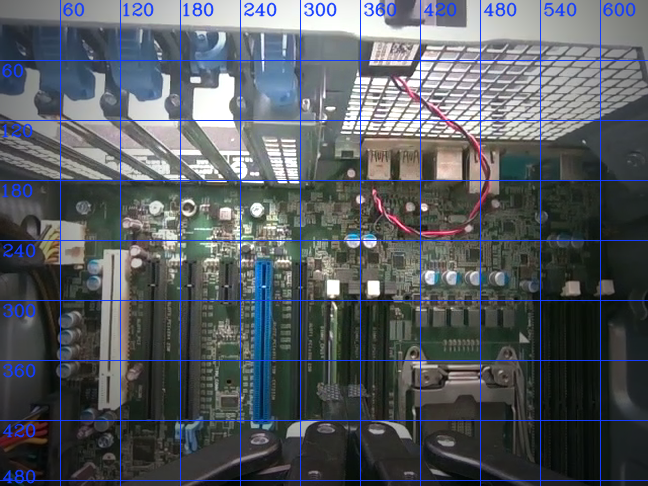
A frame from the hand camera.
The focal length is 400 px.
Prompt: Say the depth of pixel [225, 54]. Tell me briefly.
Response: Pixel [225, 54] appears at a camera distance of 4.6 in.

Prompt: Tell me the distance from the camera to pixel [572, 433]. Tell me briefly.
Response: The camera's distance to pixel [572, 433] comes out to 9.2 in.

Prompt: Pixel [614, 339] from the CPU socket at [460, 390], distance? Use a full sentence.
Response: The CPU socket at [460, 390] lies at a distance from pixel [614, 339] of about 4.0 in.

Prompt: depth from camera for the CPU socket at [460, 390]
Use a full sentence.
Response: The CPU socket at [460, 390] has a depth from the camera of 8.9 in.

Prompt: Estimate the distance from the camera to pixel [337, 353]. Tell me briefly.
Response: Pixel [337, 353] is at a depth of 9.0 in.

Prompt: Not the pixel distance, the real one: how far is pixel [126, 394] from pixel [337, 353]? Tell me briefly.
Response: The Euclidean distance from pixel [126, 394] to pixel [337, 353] measures 4.8 in.

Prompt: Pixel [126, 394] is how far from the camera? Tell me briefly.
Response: Looking through the camera, pixel [126, 394] is about 8.8 in away.

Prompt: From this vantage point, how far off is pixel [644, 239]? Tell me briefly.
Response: Pixel [644, 239] has a depth from the camera of 8.5 in.

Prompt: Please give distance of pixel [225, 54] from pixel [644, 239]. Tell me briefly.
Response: The estimated distance from pixel [644, 239] to pixel [225, 54] is 9.2 in.

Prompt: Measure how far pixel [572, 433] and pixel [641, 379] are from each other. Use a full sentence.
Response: In the real scene, pixel [572, 433] and pixel [641, 379] are separated by 2.0 in, point to point.

